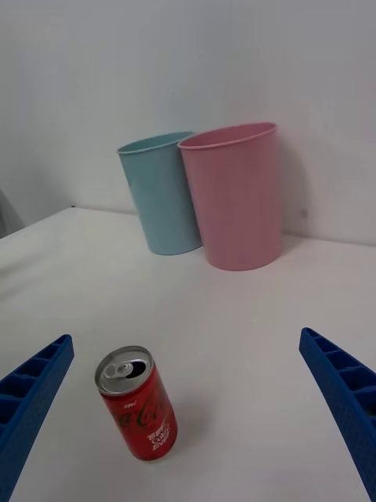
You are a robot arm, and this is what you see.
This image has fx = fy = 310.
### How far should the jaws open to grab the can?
5.2 centimetres

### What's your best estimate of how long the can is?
11.1 centimetres

